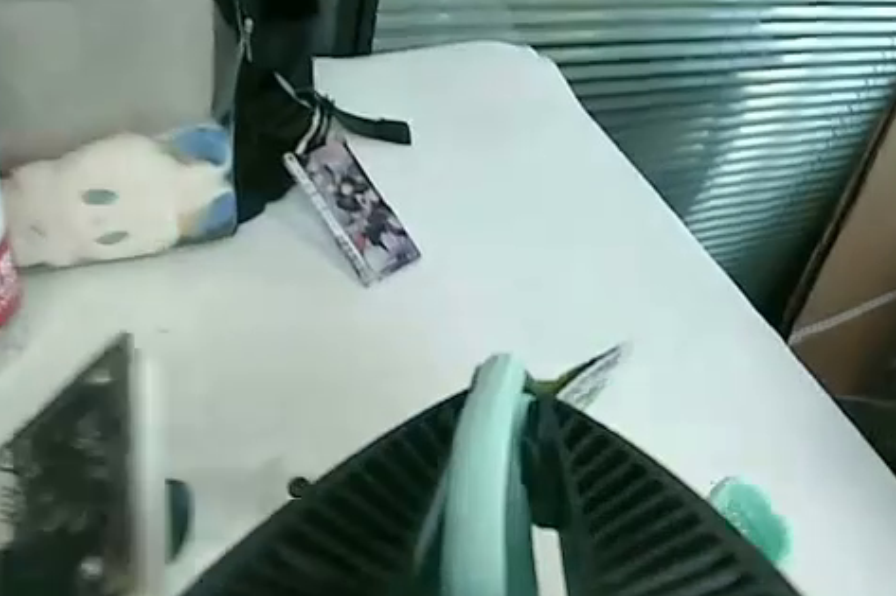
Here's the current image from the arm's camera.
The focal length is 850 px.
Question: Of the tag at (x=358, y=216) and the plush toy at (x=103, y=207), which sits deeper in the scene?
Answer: The tag

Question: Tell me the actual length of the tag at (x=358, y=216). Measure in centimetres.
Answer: About 9.9 centimetres

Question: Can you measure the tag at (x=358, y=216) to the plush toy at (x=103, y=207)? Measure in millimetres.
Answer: About 149 millimetres

